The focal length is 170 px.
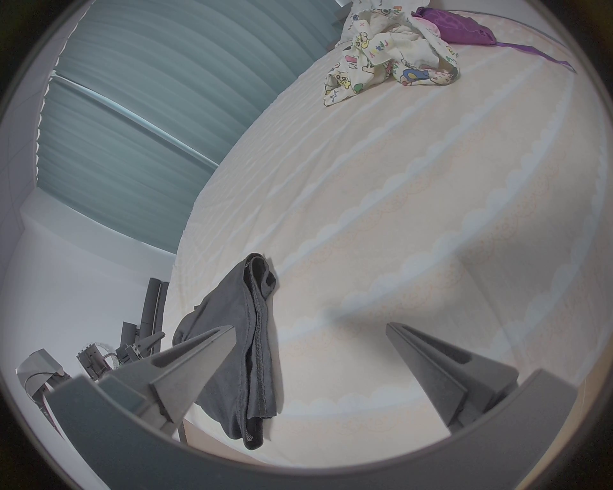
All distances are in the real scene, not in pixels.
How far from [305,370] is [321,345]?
3.0 centimetres

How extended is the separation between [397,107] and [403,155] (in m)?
0.103

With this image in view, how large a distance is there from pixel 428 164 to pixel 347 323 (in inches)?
6.37

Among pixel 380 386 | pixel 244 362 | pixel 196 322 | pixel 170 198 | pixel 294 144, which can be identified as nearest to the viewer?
pixel 380 386

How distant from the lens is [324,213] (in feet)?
0.616

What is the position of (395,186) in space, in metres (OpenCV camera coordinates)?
(0.085, -0.056, 0.140)

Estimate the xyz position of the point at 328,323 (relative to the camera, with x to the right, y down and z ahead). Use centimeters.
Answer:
(2.0, 6.8, 13.6)

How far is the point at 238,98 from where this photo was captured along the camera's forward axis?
1.003 metres

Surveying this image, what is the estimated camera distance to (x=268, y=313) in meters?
0.180

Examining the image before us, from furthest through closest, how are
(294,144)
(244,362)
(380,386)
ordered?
1. (294,144)
2. (244,362)
3. (380,386)

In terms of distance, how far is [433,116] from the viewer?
13.0 cm

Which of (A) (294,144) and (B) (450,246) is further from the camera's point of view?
(A) (294,144)

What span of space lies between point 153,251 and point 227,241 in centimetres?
243.0

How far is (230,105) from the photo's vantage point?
1.032 meters

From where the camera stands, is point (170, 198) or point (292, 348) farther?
point (170, 198)

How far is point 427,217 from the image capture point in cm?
11.3

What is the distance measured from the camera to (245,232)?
1.011ft

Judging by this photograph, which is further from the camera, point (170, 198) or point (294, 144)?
point (170, 198)

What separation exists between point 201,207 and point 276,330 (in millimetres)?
950

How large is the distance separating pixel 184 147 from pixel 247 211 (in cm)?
150.7

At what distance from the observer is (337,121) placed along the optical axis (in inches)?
9.79

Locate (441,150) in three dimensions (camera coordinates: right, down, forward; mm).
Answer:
(130, -92, 118)

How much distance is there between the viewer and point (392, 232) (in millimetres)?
129
